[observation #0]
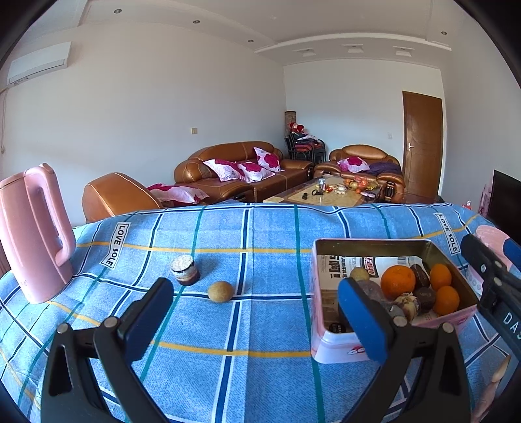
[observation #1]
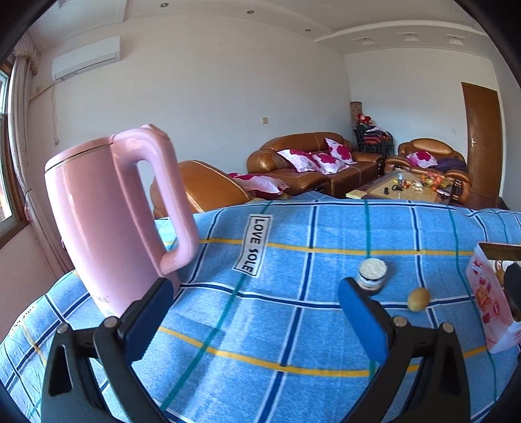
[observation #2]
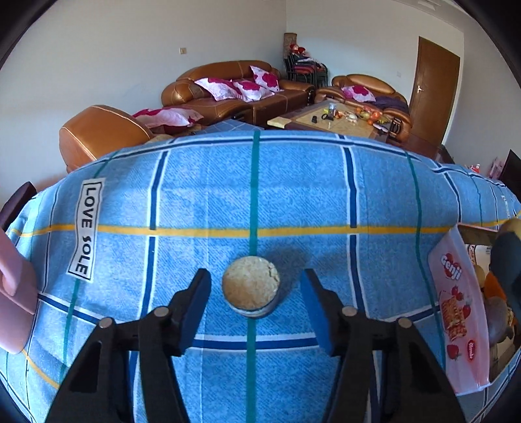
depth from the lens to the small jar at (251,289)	10.4 centimeters
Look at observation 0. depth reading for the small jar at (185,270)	23.9 centimeters
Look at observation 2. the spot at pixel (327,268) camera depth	13.8 centimeters
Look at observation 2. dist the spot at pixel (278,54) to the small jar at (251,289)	416.2 centimeters
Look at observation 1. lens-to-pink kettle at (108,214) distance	16.1 centimeters
